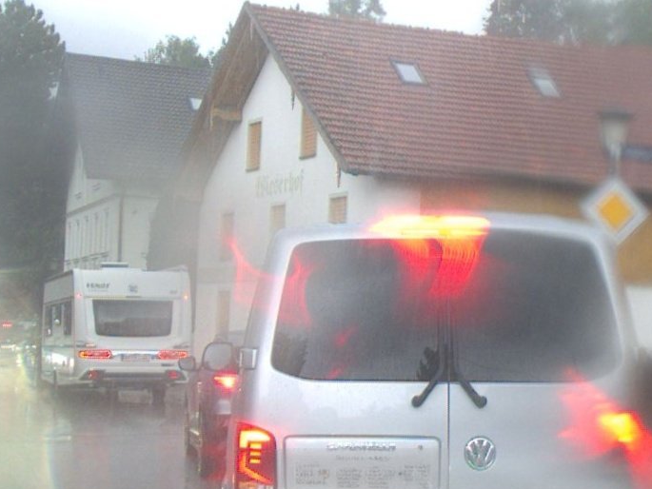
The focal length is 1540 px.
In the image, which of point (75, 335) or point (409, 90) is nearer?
point (75, 335)

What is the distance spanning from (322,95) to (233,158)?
741 cm

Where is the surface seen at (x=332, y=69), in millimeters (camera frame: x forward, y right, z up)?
(38336, 177, 4107)

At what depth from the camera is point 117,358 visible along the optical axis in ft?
97.4

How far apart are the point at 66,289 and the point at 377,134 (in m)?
8.63

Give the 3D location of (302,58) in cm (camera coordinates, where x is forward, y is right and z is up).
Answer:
(3864, -56, 441)

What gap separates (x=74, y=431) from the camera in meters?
29.5

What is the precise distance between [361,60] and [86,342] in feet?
42.3

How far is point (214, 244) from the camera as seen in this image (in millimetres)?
45009

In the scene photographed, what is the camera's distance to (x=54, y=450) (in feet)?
96.2

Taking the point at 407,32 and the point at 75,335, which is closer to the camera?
the point at 75,335

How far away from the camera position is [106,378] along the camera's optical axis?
29.5 metres

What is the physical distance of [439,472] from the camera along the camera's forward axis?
6.29 m

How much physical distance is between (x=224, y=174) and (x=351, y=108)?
8765 millimetres

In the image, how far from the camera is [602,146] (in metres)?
38.1

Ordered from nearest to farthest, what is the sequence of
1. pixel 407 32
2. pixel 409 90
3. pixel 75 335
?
pixel 75 335 → pixel 409 90 → pixel 407 32

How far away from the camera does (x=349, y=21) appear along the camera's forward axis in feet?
135

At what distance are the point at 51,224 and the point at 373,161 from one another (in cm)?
4900

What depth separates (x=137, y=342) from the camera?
98.1ft

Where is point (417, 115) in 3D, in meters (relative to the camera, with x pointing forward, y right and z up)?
(37.27, 2.21, 2.97)

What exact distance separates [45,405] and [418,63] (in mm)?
15138

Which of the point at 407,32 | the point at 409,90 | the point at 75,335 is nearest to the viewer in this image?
the point at 75,335
